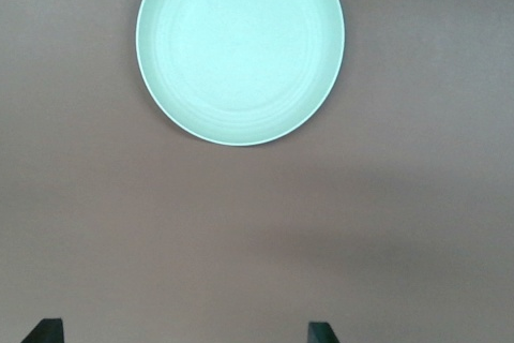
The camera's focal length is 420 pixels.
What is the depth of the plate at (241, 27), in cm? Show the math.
Actual size ≈ 22.7 cm
Edge pixels: (136, 36), (344, 36)
Size in pixels = 344 − 136 = 208 px
Distance = focal length × actual size / size in pixels = 420 × 22.7 / 208 = 45.8 cm
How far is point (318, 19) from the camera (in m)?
0.455
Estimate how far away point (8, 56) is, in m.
0.478
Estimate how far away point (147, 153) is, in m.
0.505
